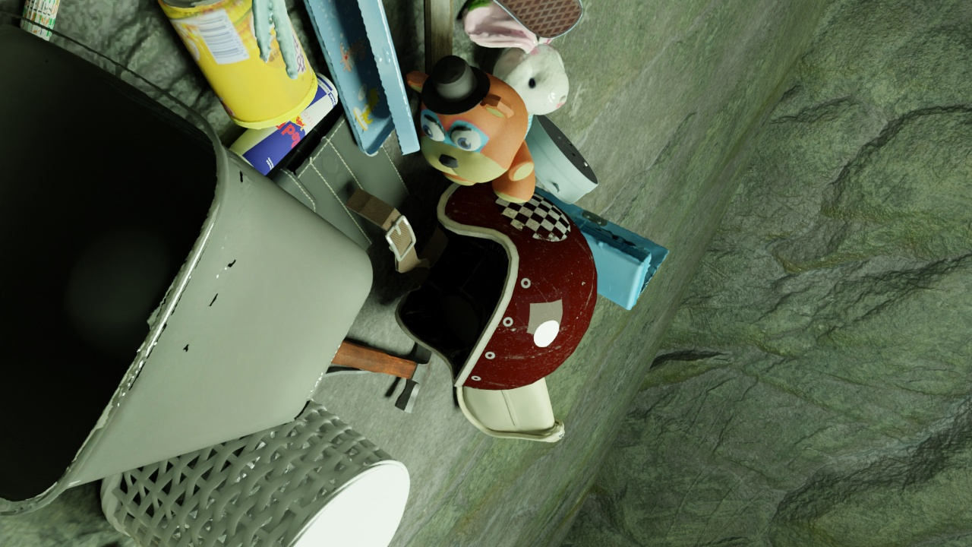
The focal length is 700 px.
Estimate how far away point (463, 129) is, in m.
0.58
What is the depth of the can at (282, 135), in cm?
53.8
